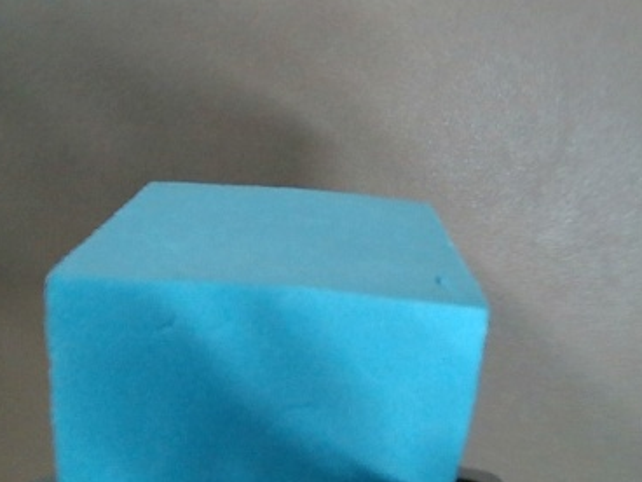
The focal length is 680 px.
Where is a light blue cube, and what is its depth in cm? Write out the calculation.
Location: (266, 350)
Endpoints: (53, 388), (473, 395)
Apparent span = √((473 − 53)² + (395 − 388)²) = 420 px
Actual span ≈ 6.1 cm
Depth = focal length × actual span / apparent span = 680 × 6.1 / 420 = 9.9 cm
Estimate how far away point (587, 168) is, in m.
0.20
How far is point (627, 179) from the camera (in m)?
0.20
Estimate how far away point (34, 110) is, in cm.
20.7
